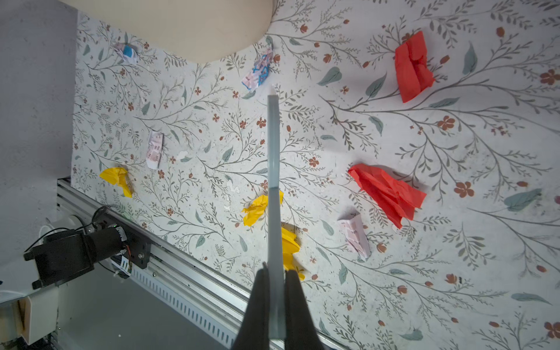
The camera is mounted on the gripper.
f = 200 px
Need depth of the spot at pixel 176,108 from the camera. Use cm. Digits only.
38.9
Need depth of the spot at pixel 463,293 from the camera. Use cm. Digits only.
23.7
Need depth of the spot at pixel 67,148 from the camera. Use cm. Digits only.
58.7
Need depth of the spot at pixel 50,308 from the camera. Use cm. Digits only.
64.6
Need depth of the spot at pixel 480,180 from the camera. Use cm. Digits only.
22.4
